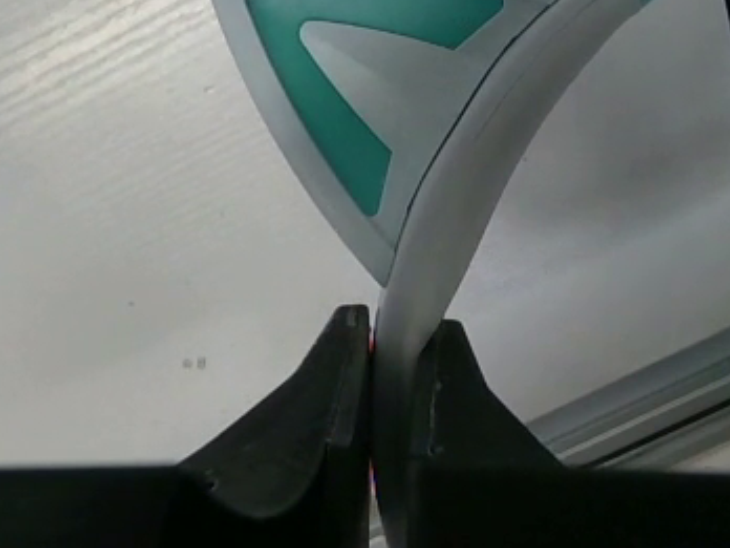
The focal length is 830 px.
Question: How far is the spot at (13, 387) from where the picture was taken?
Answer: 31.5 cm

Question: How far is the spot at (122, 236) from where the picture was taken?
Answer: 28.9 cm

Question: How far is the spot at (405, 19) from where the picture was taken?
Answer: 11.6 cm

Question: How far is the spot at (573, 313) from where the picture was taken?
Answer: 29.6 cm

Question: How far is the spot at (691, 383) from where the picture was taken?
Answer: 30.7 cm

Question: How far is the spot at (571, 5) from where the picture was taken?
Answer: 11.2 cm

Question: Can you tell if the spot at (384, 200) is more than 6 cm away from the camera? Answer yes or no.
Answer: Yes

